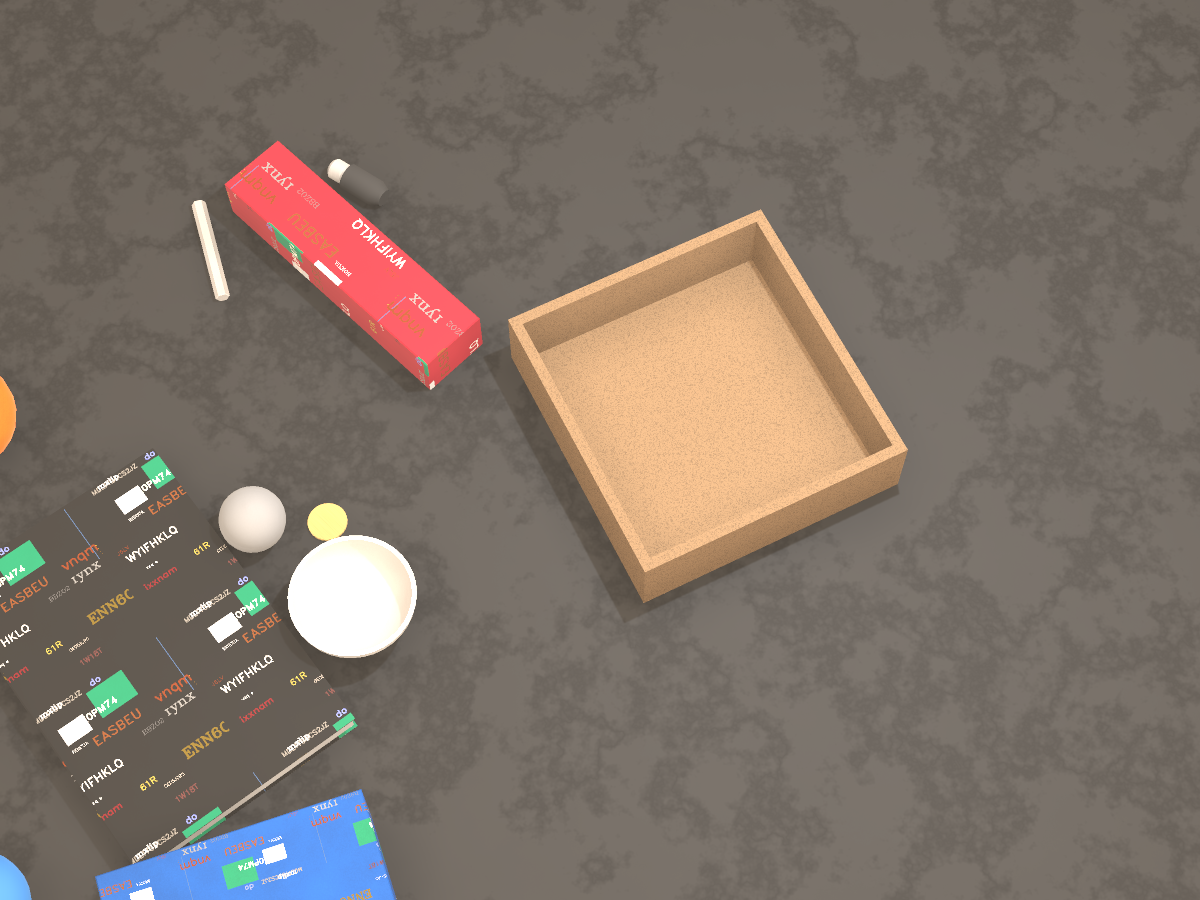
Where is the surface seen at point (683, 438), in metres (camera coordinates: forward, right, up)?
(1.438, 0.055, 0.008)

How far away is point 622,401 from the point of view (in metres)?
1.449

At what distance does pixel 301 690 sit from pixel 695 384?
33.2 centimetres

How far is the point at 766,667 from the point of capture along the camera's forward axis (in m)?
1.374

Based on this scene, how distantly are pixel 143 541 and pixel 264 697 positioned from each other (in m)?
0.135

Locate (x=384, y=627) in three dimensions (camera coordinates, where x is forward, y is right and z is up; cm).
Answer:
(138.1, -13.7, -11.3)

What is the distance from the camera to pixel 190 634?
136.8 centimetres

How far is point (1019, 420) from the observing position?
56.90 inches

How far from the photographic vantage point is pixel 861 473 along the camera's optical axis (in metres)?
1.375

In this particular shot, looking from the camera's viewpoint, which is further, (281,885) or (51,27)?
(51,27)

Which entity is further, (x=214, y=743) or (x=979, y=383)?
(x=979, y=383)

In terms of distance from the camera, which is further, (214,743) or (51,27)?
(51,27)

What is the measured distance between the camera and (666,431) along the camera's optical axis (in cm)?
144.0

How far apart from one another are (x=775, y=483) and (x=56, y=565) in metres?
0.467

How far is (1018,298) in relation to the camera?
1484 millimetres

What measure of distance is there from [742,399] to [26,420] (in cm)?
47.8

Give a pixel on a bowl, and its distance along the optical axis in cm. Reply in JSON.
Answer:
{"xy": [352, 596], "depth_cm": 139.1}

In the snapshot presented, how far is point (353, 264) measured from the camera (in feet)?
4.771
